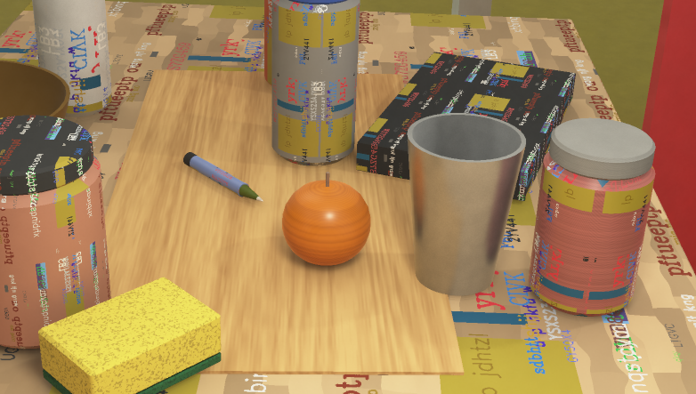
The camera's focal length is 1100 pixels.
The front-to-back separation from pixel <287, 340> back to the pen at <220, 176> is 0.174 m.
Measured from the camera, the closer of pixel <320, 127> and the jar at <592, 216> is the jar at <592, 216>.
Of pixel <355, 47> and pixel <133, 45>, the shallower in depth is pixel <355, 47>.
For pixel <431, 60> versus pixel <9, 150>, the deeper object is pixel <431, 60>.
Relative to the camera, pixel <259, 87> sits at a depth of 1.035 m.
